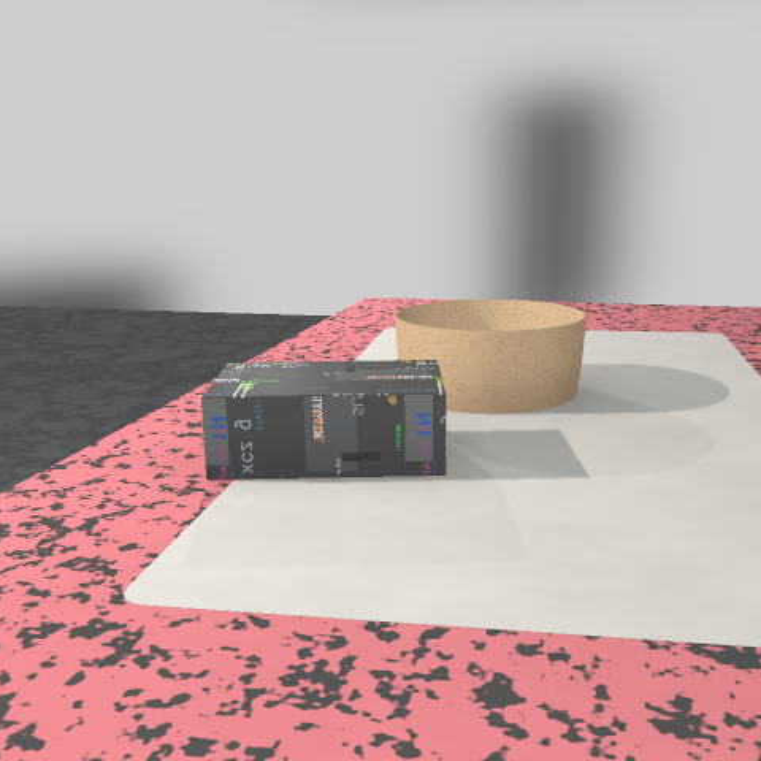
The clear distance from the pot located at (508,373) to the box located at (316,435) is 0.04 m.
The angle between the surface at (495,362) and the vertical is 4 degrees.
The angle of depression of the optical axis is 14 degrees.
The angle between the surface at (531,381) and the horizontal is 84 degrees.
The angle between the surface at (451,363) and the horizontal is 86 degrees.
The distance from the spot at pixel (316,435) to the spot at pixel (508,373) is 0.18 m.
